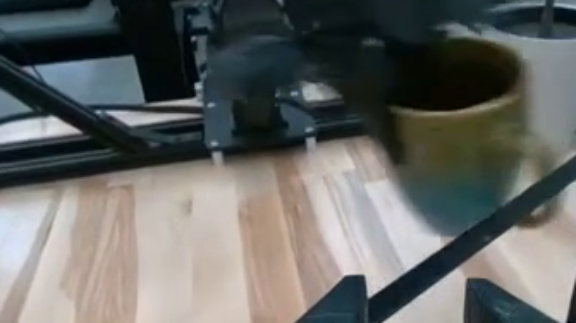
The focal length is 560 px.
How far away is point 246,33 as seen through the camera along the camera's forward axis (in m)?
0.576

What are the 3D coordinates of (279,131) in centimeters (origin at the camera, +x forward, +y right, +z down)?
(65.4, -0.7, -3.3)

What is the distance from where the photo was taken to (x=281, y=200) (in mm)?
568

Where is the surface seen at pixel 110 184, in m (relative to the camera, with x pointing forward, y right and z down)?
(0.630, -0.187, 0.027)

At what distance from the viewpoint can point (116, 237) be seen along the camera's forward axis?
0.543 metres

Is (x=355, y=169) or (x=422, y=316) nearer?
(x=422, y=316)

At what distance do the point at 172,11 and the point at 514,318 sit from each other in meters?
0.954

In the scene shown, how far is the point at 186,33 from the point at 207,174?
444 millimetres

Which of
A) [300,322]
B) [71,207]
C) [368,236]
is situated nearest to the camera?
[300,322]

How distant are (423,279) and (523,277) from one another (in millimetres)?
286

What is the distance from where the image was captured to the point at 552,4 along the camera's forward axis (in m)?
0.555

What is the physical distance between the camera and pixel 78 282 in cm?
49.1

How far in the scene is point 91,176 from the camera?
0.650 metres

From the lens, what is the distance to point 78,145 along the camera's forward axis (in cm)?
67.9

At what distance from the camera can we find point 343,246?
493 millimetres

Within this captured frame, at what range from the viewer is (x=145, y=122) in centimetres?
74.8

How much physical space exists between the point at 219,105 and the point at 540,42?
15.26 inches

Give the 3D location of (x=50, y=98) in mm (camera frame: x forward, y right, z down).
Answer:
(617, -240, -63)

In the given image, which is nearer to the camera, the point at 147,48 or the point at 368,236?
the point at 368,236

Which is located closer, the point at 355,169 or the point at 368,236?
the point at 368,236

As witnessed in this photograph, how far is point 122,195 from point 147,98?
446 mm

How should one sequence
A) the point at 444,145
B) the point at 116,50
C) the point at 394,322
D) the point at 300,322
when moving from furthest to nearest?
the point at 116,50 > the point at 394,322 > the point at 444,145 > the point at 300,322

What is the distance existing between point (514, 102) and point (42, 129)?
2.118 feet
